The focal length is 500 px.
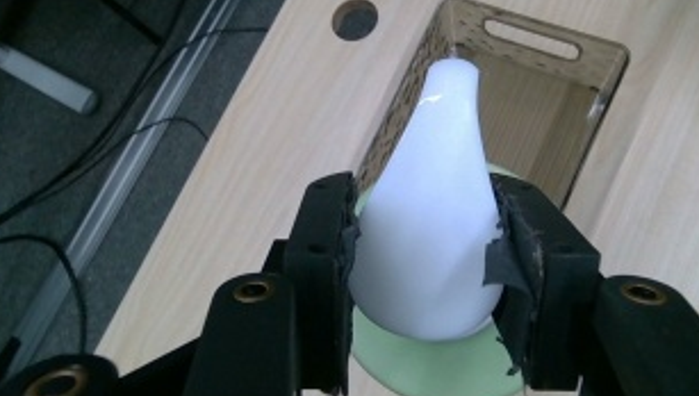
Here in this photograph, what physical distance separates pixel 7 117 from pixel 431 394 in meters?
1.70

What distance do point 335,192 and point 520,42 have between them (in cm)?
41.3

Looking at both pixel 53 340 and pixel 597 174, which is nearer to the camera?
pixel 597 174

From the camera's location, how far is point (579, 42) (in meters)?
0.37

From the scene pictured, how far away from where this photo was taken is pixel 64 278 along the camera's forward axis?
1302 mm

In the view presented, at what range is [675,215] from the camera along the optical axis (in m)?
0.39

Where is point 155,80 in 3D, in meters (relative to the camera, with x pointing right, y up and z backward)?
(-0.518, 0.316, -1.351)

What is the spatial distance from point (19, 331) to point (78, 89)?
2.118 ft

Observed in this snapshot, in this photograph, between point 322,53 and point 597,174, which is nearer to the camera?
point 597,174

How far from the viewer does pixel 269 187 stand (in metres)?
0.50

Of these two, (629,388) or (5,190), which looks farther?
(5,190)

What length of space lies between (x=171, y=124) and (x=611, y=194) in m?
1.15

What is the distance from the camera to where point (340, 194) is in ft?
0.33

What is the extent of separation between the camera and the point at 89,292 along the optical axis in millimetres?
1274

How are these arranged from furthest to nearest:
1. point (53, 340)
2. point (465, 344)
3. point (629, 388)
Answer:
point (53, 340), point (465, 344), point (629, 388)

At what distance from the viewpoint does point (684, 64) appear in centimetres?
41.2

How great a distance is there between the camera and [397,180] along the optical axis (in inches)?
3.83

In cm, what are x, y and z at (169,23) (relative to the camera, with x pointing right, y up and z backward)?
(-49.3, 48.1, -137.8)

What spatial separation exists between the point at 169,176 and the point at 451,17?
101.8 centimetres

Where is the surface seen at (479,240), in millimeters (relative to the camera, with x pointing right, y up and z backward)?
(25, -8, -92)

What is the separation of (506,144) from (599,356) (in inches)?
15.18

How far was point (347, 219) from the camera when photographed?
0.308 feet

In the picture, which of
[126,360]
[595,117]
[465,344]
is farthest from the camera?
[126,360]
